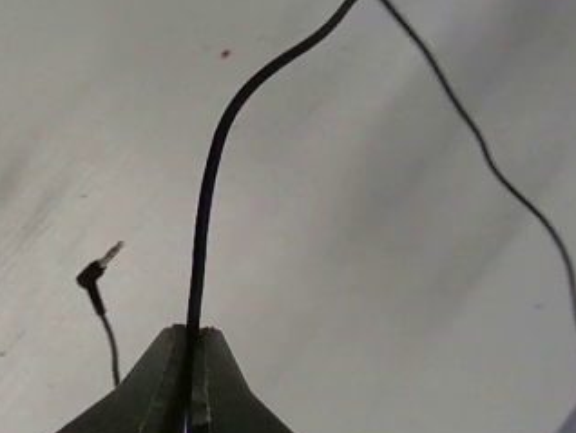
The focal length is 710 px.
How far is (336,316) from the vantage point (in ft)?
1.635

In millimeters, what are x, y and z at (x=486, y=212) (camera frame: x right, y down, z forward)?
(151, -2, 563)

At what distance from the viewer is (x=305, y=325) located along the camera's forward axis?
19.01 inches

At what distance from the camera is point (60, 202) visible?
34.9 cm

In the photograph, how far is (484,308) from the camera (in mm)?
604

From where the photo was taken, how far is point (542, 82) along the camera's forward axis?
55.3cm

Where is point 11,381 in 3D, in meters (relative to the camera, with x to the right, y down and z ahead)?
(-0.147, 0.087, 0.361)

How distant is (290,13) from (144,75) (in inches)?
3.70

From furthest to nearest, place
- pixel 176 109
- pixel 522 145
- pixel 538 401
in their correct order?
pixel 538 401 > pixel 522 145 > pixel 176 109

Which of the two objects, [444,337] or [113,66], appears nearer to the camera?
[113,66]

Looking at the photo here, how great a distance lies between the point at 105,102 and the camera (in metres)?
0.348

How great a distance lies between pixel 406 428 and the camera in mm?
595

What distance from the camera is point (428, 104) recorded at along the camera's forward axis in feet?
1.595

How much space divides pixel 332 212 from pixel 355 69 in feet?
0.296

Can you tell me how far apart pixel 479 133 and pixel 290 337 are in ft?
0.659

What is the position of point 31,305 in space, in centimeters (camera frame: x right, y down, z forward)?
(-13.3, 4.6, 35.5)

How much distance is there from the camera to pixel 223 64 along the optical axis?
383 millimetres

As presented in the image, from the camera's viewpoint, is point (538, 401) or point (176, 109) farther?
point (538, 401)

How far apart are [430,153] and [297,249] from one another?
12.0cm

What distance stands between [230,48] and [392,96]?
0.128 metres

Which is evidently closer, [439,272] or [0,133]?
[0,133]

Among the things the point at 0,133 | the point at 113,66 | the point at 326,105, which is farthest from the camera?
the point at 326,105

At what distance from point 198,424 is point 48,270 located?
0.940 ft
